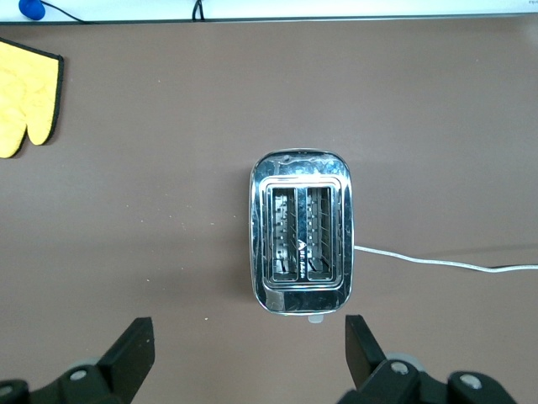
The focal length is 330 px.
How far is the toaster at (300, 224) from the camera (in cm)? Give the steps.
Physical span ≈ 24.4 cm
Opposite edges: (299, 150), (303, 315)
Span in pixels = sqrt((303 - 299)^2 + (315 - 150)^2) = 165 px
Depth = focal length * physical span / span in pixels = 330 * 24.4 / 165 = 48.8 cm
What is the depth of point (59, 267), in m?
0.658
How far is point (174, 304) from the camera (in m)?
0.661
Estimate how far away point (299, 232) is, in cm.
48.3
